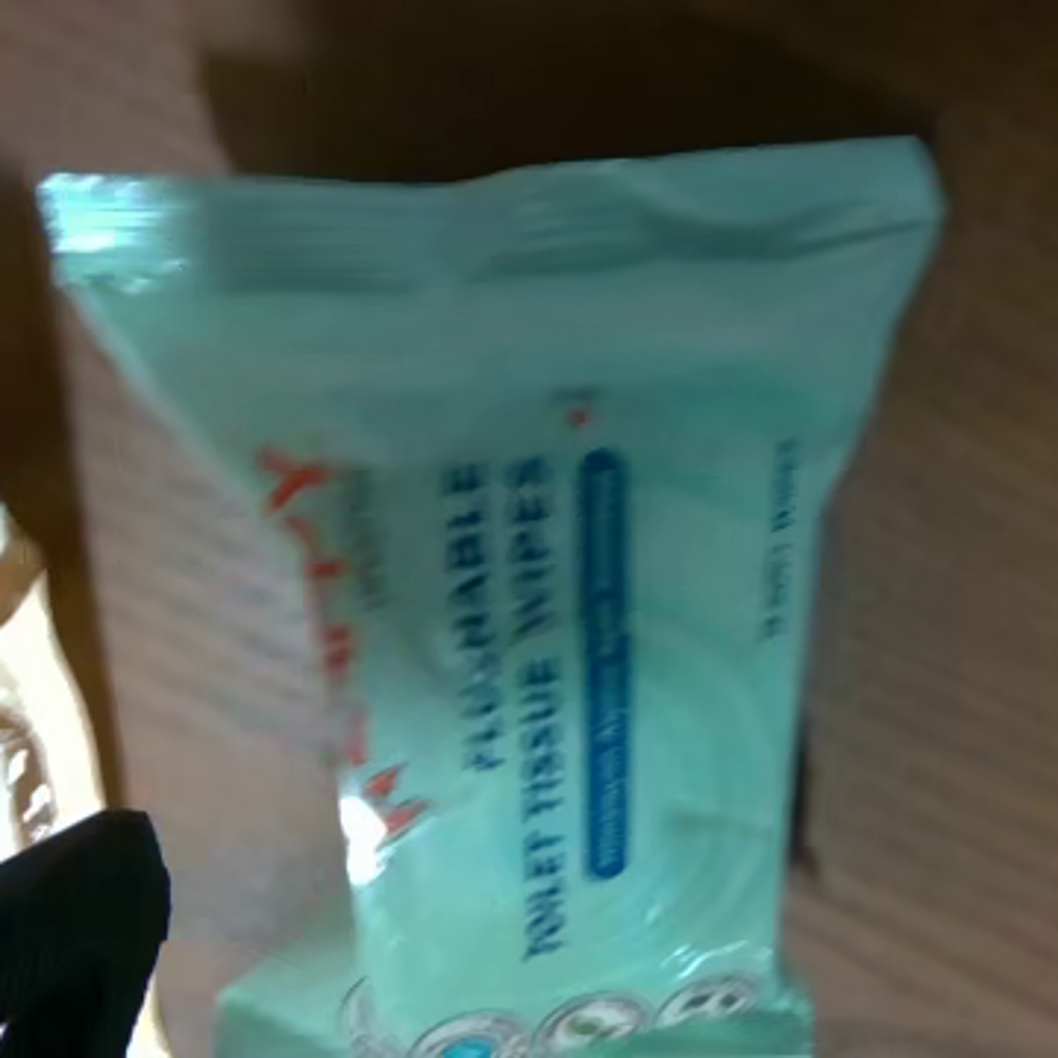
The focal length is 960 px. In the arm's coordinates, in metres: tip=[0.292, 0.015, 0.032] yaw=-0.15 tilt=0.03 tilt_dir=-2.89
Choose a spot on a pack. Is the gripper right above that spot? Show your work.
Pack: at (524, 589)
Spot straight below the gripper: (587, 816)
Offset right in the picture ≈ -0.006 m
Offset up in the picture ≈ 0.027 m
Picture right, in the arm's axes = (cos(yaw), sin(yaw)) = (cos(-0.15), sin(-0.15)) = (0.989, -0.149)
Picture up, in the arm's axes = (-sin(yaw), cos(yaw)) = (0.149, 0.989)
Move = offset right · picture right + offset up · picture up = -0.006 · (0.989, -0.149) + 0.027 · (0.149, 0.989) = (-0.002, 0.028) m
New position = tip + move = (0.292, 0.015) + (-0.002, 0.028) = (0.290, 0.043) m
Distance to move = √((-0.002)² + 0.028²) = 0.028 m
Lined up (within 0.02 m)? 0.028 ≥ 0.02, so no
